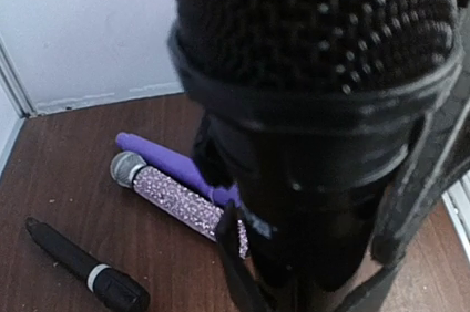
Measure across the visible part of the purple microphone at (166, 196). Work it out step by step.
True span: about 4.0 cm
Edge pixels: (159, 207), (176, 181)
Span in pixels = sqrt((176 - 159)^2 + (207 - 181)^2) = 31 px
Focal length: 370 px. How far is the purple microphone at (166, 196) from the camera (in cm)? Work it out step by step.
Depth = focal length * true span / span in pixels = 370 * 4.0 / 31 = 47.7 cm
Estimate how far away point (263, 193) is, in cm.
7.6
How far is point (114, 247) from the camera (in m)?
0.454
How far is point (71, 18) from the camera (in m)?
0.554
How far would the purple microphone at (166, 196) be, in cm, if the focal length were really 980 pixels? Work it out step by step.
Depth = focal length * true span / span in pixels = 980 * 4.0 / 31 = 126.5 cm
